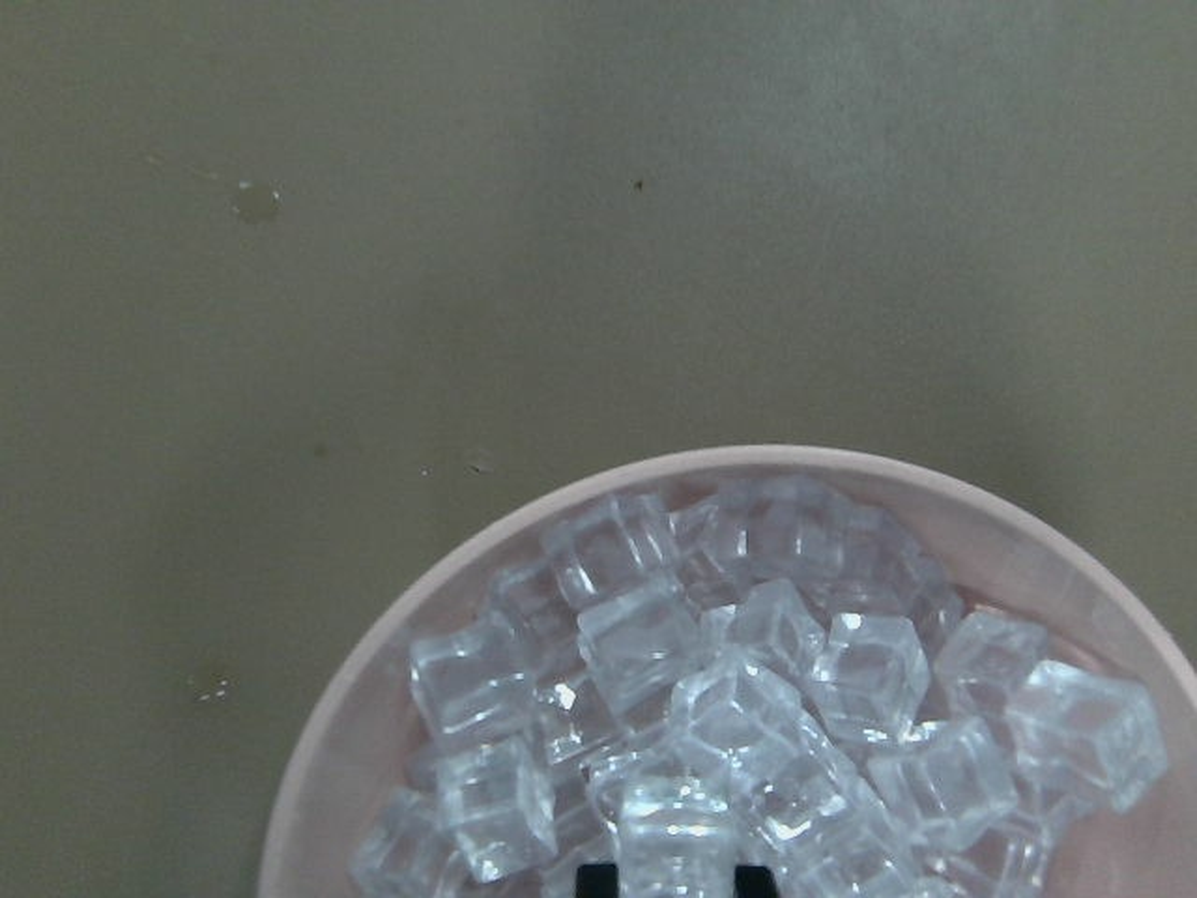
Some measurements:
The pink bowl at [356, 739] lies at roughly 19.1 centimetres from the camera.
